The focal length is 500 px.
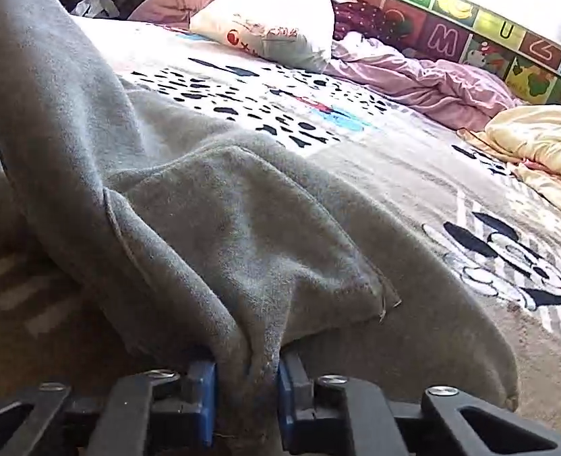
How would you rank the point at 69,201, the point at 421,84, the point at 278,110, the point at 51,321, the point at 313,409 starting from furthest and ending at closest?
the point at 421,84 > the point at 278,110 > the point at 51,321 > the point at 69,201 > the point at 313,409

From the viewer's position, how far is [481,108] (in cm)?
132.7

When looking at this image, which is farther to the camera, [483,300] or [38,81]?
[483,300]

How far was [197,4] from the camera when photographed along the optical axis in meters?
1.417

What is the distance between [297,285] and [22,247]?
0.170 meters

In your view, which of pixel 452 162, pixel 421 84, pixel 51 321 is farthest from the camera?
pixel 421 84

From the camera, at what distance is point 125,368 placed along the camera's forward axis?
201 millimetres

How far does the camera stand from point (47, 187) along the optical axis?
146 mm

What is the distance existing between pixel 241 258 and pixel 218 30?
3.963 feet

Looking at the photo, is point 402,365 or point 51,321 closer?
point 402,365

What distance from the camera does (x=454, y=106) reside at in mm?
1336

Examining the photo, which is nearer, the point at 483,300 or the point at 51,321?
the point at 51,321

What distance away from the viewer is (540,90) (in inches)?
62.51

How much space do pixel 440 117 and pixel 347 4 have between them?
54.6 cm

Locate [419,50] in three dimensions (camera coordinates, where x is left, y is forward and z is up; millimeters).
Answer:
(-515, 1721, 651)

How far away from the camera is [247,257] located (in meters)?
0.144

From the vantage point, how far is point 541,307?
41.8 cm

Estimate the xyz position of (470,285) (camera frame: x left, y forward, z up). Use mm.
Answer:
(-164, 409, -48)

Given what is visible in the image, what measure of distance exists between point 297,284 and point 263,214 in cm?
2.5

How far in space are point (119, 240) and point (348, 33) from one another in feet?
4.850

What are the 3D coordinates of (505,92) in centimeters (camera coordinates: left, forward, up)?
(-69.8, 140.5, 41.6)

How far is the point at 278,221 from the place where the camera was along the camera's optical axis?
15.3cm

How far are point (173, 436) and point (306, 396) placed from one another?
2.8cm
